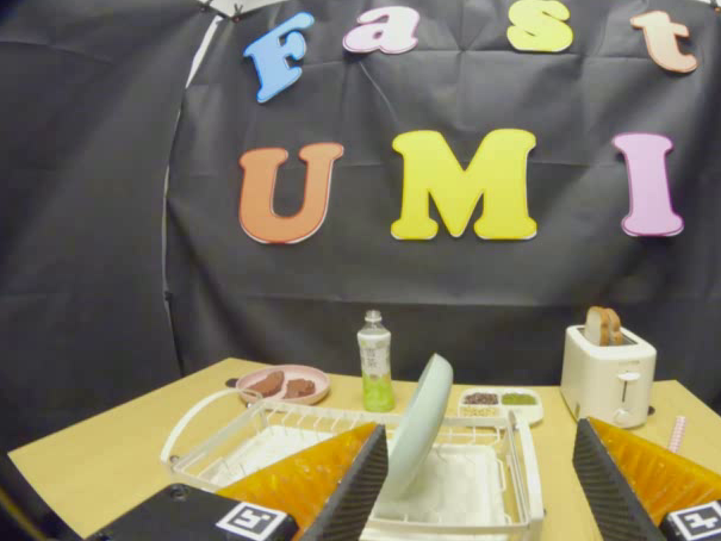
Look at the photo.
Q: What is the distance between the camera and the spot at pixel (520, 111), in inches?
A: ~31.4 in
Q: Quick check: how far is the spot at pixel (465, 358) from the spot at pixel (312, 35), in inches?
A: ~45.1 in
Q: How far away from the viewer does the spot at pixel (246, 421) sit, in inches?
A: ~19.9 in
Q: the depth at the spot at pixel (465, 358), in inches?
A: ~33.6 in
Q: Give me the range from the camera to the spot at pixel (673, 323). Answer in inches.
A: ~26.6 in
